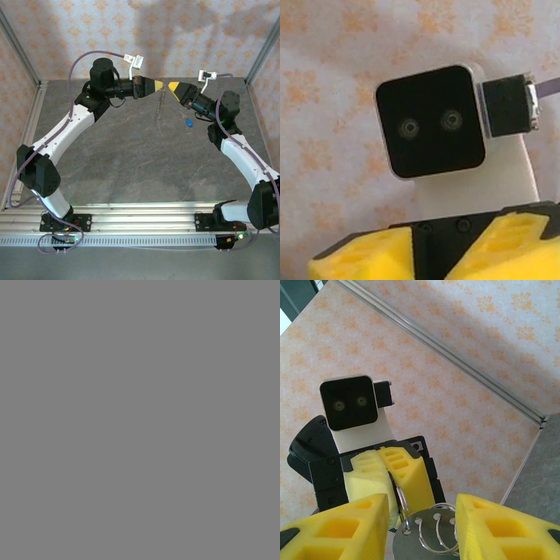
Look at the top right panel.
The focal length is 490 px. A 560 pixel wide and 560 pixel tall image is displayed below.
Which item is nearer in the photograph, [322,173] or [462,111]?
[462,111]

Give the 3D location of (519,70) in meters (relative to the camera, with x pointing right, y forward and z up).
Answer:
(0.122, 0.624, 0.084)

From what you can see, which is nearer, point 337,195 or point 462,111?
point 462,111

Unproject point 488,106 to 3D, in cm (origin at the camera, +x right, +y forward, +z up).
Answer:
(2.7, 19.9, 1.3)

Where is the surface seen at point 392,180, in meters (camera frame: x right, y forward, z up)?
(-0.038, 0.681, -0.056)

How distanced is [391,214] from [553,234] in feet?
1.89

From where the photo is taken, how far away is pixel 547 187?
65.6cm

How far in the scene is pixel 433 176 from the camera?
0.21m

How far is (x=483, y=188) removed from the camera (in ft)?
0.67

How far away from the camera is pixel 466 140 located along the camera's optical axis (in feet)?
0.65

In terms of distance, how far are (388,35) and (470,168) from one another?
45.9cm

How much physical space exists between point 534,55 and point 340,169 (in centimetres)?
29.7

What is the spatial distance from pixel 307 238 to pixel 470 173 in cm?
56.6

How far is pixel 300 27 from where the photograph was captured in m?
0.65

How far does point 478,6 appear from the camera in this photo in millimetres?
612

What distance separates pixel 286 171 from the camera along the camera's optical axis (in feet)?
2.29

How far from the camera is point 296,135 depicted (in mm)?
682

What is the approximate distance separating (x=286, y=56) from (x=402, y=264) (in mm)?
546

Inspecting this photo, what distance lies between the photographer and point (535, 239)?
0.13 meters

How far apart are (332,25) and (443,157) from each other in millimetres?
477
